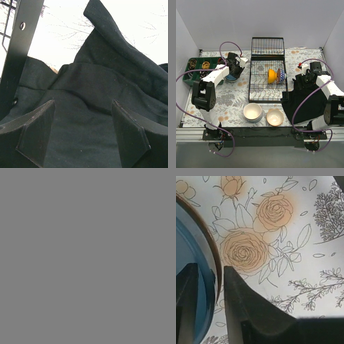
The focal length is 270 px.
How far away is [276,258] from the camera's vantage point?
0.735 ft

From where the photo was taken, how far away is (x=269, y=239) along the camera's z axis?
0.711 feet

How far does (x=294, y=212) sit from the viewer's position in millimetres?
209

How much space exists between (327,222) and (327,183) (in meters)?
0.029

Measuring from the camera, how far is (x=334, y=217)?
21.3 centimetres

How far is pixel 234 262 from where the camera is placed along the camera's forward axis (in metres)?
0.223

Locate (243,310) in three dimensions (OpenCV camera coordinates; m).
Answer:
(-0.005, 0.016, 0.086)

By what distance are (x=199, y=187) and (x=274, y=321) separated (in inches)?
5.79

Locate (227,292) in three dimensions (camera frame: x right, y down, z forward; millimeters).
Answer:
(-13, 13, 108)

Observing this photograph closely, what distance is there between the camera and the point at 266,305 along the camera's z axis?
0.308 feet

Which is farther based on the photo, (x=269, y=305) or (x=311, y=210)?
(x=311, y=210)

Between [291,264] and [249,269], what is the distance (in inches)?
1.34

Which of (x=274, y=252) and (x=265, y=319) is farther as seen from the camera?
(x=274, y=252)

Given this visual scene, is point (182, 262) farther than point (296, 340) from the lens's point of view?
Yes

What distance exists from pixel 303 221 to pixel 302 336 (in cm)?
18.4

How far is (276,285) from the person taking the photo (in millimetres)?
234

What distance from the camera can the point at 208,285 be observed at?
124mm

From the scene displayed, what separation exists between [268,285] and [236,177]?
9.3cm

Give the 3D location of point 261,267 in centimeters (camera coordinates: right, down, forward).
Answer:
(0.1, 0.6, 22.6)

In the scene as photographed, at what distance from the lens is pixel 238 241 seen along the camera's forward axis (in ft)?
0.708

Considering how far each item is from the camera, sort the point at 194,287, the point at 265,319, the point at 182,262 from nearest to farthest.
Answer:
the point at 265,319 < the point at 194,287 < the point at 182,262

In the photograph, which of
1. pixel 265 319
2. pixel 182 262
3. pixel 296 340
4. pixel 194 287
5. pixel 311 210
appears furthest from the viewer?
pixel 311 210
